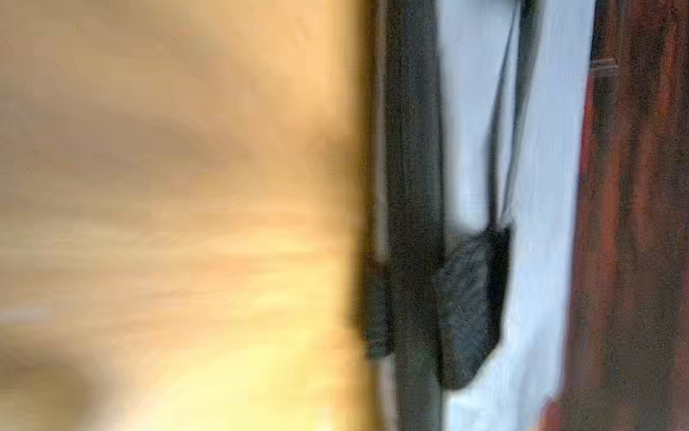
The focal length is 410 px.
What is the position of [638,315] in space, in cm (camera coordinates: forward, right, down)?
(47.4, 34.9, 11.3)

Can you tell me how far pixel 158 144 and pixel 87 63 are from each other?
2.4 centimetres

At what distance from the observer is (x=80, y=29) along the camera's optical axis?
101mm

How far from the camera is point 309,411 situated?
168 mm

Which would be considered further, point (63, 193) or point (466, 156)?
point (466, 156)

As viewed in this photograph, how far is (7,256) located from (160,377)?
5.0 cm

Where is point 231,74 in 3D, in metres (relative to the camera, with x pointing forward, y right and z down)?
(0.135, -0.036, -0.041)

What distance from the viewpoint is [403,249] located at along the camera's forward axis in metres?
0.163

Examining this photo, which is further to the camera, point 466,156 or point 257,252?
point 466,156

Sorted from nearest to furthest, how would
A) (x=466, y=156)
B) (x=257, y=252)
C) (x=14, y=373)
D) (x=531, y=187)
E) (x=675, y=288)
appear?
(x=14, y=373) → (x=257, y=252) → (x=466, y=156) → (x=531, y=187) → (x=675, y=288)

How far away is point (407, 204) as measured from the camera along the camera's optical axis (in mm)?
160

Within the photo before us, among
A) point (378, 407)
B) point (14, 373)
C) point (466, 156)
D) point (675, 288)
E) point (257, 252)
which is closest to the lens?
point (14, 373)

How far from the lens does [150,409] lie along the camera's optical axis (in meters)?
0.117

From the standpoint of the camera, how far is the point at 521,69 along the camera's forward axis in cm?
20.5

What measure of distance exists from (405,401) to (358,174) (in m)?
0.094

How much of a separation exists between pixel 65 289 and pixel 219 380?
0.056 meters

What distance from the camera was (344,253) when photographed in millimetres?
178

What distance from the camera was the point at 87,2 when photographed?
0.336 feet

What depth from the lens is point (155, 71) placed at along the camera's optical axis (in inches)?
4.56

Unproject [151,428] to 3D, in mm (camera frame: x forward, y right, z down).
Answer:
(118, -57, 59)

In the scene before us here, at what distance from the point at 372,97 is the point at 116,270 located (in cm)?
12.4

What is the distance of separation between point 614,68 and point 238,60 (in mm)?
543
